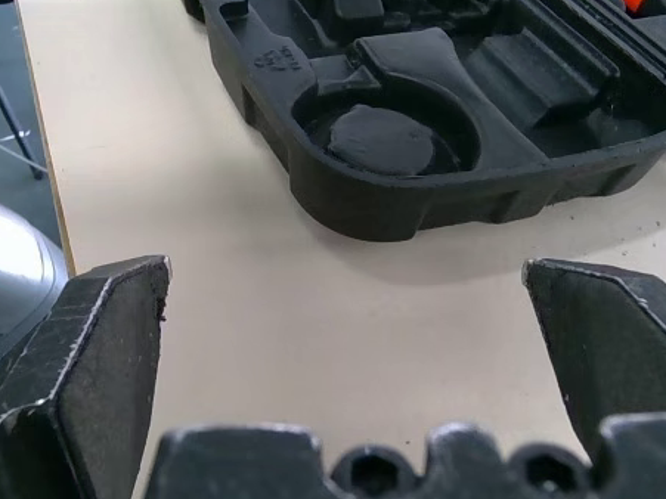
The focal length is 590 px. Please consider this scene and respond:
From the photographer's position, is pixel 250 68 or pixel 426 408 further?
pixel 250 68

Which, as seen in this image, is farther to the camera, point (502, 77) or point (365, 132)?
point (502, 77)

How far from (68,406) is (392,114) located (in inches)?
6.01

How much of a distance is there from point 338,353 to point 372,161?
6.0 cm

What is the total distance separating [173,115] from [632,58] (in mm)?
165

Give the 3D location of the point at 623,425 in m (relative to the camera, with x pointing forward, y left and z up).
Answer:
(0.053, -0.026, -0.016)

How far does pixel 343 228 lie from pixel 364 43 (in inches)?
2.97

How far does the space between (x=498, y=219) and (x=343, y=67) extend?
7.7 cm

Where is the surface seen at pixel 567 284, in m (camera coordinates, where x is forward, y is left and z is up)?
(0.094, -0.037, -0.005)

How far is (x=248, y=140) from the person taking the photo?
0.657ft

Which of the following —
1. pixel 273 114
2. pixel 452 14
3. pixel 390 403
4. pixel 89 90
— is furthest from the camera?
pixel 452 14

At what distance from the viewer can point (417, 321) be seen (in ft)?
0.520

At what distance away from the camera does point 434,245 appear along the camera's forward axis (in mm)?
178

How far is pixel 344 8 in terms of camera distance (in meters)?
0.231

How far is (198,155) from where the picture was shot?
0.192m

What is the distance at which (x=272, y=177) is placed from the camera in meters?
0.190

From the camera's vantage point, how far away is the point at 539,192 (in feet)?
0.565

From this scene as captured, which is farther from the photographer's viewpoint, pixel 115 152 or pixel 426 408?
pixel 115 152

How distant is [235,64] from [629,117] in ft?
0.461

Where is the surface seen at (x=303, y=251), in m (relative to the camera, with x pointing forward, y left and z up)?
(0.170, 0.009, 0.000)

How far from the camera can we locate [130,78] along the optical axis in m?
0.215

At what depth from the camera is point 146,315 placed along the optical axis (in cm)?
9.1

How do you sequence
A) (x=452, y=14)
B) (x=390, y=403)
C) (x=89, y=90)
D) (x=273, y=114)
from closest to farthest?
(x=390, y=403) < (x=273, y=114) < (x=89, y=90) < (x=452, y=14)
